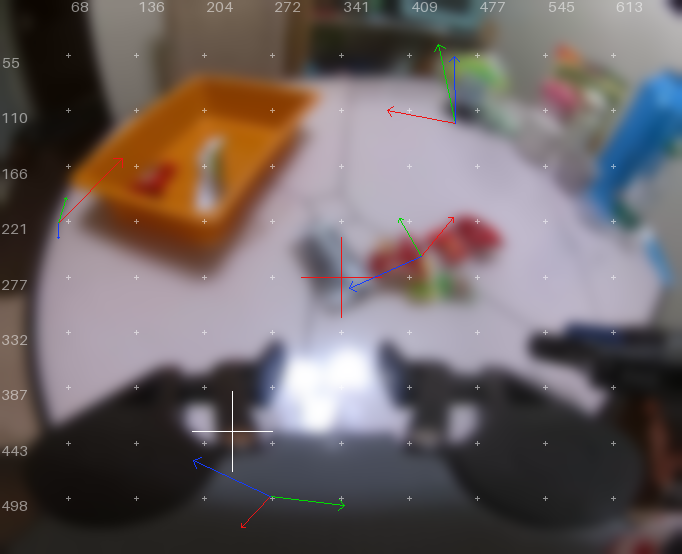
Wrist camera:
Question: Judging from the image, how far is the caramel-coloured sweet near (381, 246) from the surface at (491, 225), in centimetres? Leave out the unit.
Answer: 17.7

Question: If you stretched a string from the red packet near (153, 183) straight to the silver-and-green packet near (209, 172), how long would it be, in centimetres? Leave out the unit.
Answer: 6.7

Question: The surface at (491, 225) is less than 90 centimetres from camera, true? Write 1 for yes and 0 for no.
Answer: 1

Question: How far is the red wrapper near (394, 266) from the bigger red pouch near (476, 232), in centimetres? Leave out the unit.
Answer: 12.6

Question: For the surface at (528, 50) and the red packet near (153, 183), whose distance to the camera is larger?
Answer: surface at (528, 50)

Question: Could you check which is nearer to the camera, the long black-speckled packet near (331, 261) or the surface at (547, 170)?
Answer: long black-speckled packet near (331, 261)

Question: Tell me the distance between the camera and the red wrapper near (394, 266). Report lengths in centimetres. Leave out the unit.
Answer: 28.5

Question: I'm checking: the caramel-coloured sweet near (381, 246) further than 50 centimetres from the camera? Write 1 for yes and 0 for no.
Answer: 0

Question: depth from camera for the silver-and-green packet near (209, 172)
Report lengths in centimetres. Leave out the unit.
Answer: 32.8

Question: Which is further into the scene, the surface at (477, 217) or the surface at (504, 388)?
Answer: surface at (477, 217)

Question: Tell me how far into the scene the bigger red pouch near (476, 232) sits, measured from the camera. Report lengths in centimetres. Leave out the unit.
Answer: 33.7

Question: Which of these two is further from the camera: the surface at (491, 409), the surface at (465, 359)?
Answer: surface at (465, 359)

